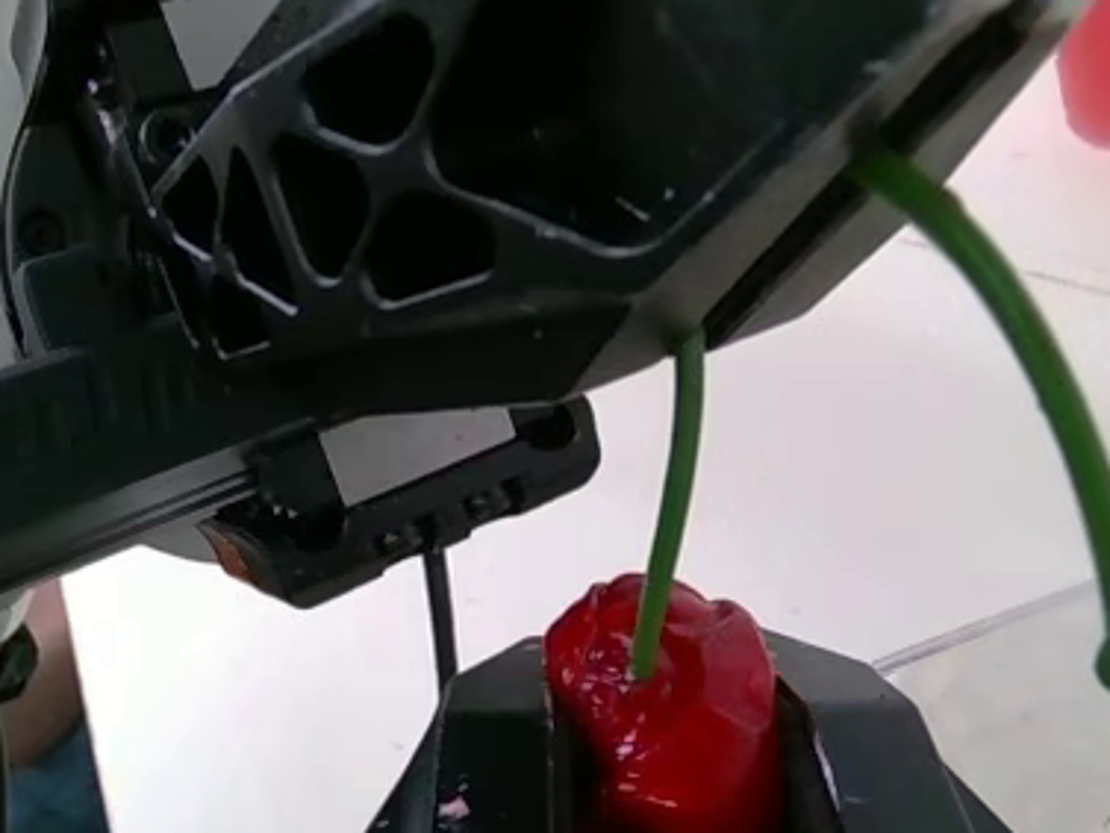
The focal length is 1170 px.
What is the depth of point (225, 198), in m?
0.073
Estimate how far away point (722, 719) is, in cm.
7.6
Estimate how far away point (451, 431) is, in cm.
11.1
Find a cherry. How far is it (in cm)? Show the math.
Location: (658, 766)
Opposite edges: (549, 675), (768, 648)
Size in pixels = sqrt((768 - 549)^2 + (675 - 648)^2) = 221 px
Physical size ≈ 1.5 cm
Depth = focal length * physical size / size in pixels = 1170 * 1.5 / 221 = 7.9 cm
